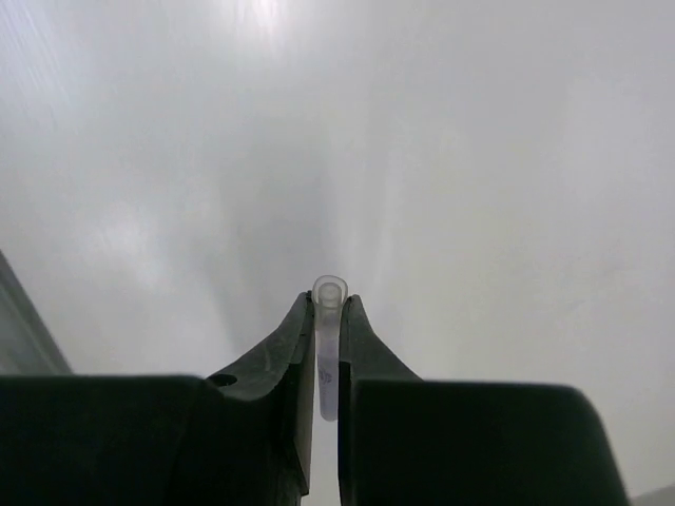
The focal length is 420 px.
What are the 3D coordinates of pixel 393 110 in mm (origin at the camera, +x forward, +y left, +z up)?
(271, -31, 92)

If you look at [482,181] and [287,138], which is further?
[482,181]

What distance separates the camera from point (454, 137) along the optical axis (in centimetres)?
28.4

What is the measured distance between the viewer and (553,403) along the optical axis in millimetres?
33

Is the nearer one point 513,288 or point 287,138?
point 287,138

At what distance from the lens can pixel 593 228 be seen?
0.328 meters

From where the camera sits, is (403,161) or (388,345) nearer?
(403,161)

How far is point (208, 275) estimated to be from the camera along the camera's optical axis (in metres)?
0.284

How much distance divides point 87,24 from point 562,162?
0.320 m

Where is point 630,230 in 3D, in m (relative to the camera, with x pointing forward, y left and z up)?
(0.335, -0.232, 0.016)

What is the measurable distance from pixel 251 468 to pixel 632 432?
1.626 feet

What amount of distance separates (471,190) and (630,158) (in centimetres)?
13.1

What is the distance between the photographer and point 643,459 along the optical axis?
429 mm

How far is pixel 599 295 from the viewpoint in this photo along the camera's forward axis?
350 millimetres

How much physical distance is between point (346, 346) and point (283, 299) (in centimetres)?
20.8

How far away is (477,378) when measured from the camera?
35.5cm

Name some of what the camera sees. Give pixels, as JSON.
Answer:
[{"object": "thin grey translucent pen", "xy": [328, 343]}]

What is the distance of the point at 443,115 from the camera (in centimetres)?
27.8
